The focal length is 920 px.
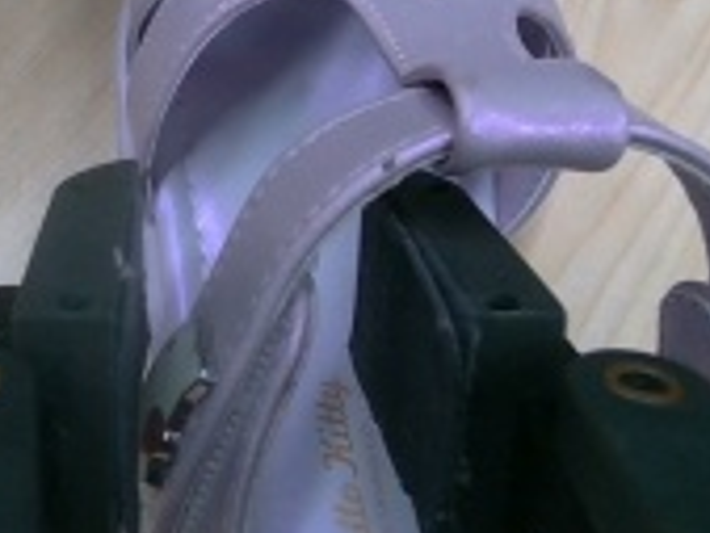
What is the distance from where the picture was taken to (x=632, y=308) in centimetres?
17.4

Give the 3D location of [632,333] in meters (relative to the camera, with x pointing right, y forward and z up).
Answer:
(0.046, 0.171, -0.011)

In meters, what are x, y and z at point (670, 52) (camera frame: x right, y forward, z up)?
(0.064, 0.203, 0.045)

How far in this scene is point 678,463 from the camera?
0.068 meters

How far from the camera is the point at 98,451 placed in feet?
0.243

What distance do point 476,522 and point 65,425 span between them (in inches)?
1.41

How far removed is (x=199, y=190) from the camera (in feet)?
0.415

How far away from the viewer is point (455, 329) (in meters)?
0.080

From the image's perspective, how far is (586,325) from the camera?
170 millimetres

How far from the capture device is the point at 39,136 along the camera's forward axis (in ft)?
0.502

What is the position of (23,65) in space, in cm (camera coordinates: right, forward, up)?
(-6.1, 15.8, 3.7)

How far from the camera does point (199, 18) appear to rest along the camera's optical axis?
0.109 meters

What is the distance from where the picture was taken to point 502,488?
83mm

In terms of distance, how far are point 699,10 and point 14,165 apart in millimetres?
150
